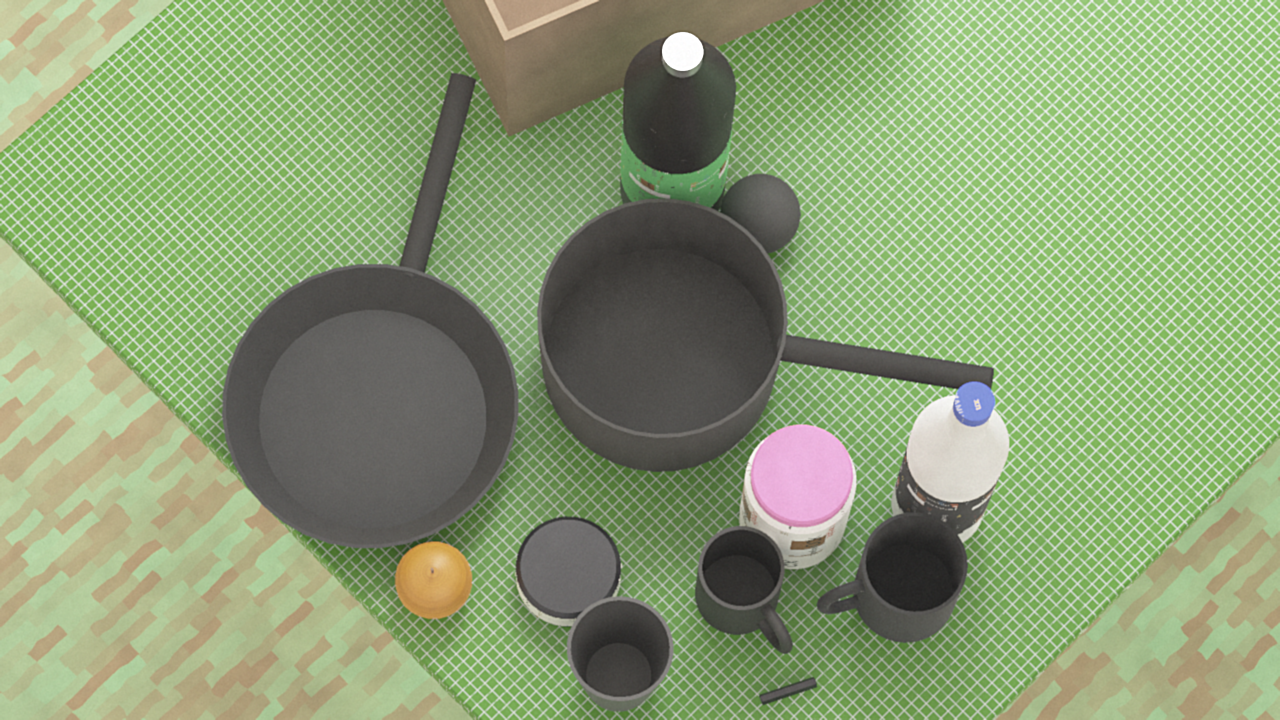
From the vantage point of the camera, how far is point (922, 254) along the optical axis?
322.9 centimetres

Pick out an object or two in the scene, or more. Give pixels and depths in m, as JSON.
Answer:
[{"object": "cup", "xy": [620, 652], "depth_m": 3.123}]

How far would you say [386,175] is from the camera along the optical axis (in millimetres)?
3241

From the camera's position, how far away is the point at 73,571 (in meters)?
4.018

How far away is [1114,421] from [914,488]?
0.240 meters

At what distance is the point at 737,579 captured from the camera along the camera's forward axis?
3.142 meters

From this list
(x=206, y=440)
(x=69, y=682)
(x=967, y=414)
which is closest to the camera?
(x=967, y=414)

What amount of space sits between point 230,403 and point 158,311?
11.8 centimetres

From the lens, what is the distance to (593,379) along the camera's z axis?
3189mm

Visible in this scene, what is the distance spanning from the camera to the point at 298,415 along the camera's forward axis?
317.5 cm

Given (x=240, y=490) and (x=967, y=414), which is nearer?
(x=967, y=414)

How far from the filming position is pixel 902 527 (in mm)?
3097

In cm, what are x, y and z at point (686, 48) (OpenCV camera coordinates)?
(3.5, -23.7, 294.5)

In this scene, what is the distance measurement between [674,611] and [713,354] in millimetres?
219

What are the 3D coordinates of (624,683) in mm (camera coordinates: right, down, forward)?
(-12, 260, 3116)

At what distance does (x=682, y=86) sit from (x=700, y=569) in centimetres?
38.5

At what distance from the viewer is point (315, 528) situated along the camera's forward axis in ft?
10.234

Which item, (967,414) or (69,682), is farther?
(69,682)
